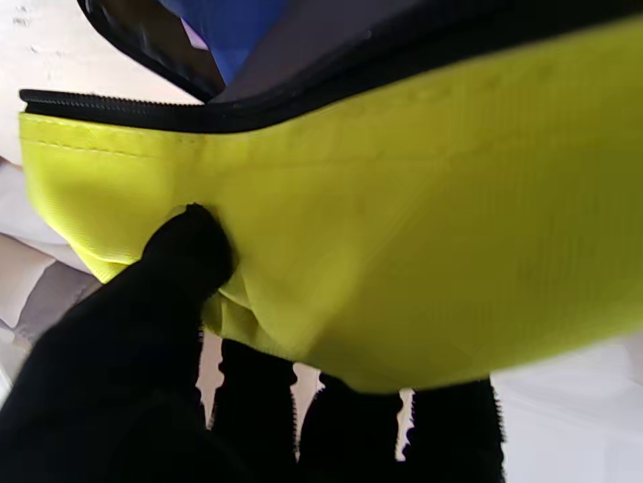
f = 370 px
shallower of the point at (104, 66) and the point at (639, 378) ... the point at (104, 66)
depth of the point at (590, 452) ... 43.9 cm
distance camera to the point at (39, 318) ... 68.9 cm
